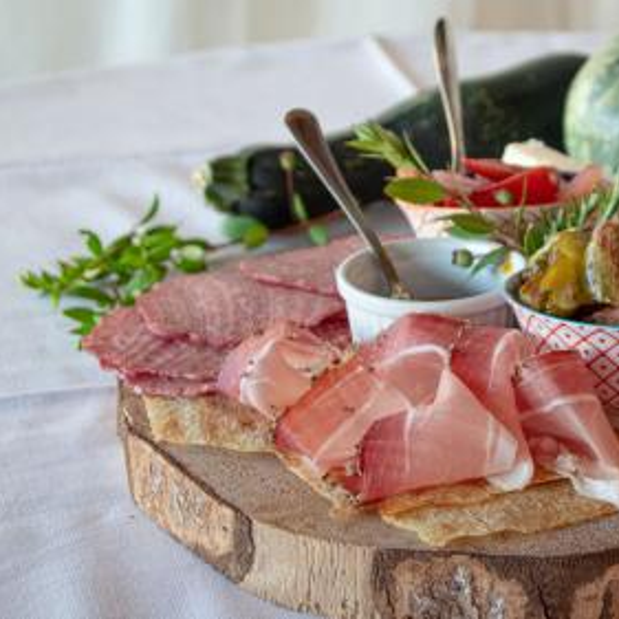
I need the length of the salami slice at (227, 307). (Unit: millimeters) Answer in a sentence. The longest side of the salami slice at (227, 307) is approximately 89 mm.
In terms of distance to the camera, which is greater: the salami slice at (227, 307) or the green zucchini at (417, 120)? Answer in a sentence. Of the salami slice at (227, 307) and the green zucchini at (417, 120), the camera is farther from the green zucchini.
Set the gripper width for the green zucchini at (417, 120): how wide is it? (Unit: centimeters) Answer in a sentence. Width-wise, the green zucchini at (417, 120) comes in at 4.9 cm.
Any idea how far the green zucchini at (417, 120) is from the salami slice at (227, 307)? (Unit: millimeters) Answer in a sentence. Between the green zucchini at (417, 120) and the salami slice at (227, 307), the distance is 317 mm.
